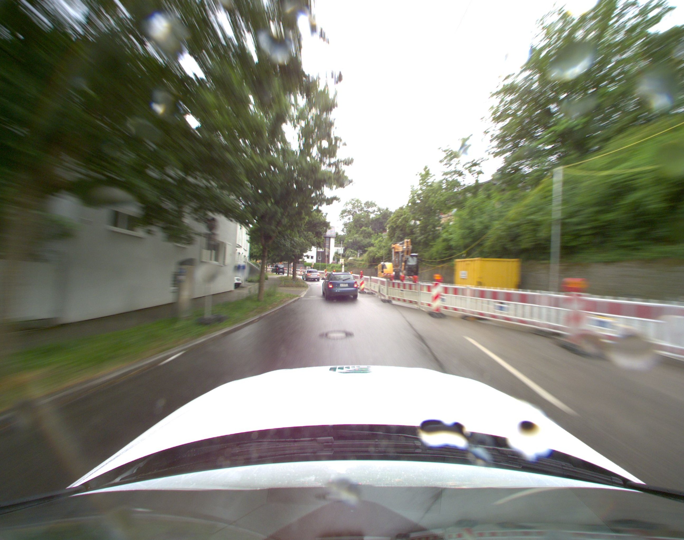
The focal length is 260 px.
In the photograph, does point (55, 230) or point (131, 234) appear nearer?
point (55, 230)

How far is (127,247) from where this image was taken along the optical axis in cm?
810

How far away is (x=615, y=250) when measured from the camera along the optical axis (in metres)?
9.15

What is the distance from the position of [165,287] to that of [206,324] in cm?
488

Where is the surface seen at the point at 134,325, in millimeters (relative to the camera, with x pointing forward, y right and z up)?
(6340, -5254, -1398)

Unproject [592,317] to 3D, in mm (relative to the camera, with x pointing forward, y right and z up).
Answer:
(7170, 6875, -1353)

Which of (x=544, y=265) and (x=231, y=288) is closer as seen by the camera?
(x=544, y=265)

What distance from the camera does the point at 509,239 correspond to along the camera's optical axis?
48.0 feet

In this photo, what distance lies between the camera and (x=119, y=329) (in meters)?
6.10

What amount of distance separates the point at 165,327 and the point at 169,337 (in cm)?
98

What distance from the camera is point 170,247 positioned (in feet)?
32.8

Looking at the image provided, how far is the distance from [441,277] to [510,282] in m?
10.1

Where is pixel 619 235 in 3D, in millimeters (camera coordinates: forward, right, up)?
(8975, 9557, 1133)

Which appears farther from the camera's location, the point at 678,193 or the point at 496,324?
the point at 496,324

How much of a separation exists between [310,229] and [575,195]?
1714 centimetres

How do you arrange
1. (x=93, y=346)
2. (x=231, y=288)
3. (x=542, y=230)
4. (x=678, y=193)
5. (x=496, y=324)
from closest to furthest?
(x=93, y=346)
(x=678, y=193)
(x=542, y=230)
(x=496, y=324)
(x=231, y=288)

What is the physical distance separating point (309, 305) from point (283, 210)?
13.6ft

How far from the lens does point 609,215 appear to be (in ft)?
29.4

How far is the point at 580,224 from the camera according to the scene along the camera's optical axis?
10.4 metres

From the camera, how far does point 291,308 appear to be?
34.4 ft

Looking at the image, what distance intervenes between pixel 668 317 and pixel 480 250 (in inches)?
542

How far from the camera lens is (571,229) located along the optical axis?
34.7 feet

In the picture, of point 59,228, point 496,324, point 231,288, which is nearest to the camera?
point 59,228
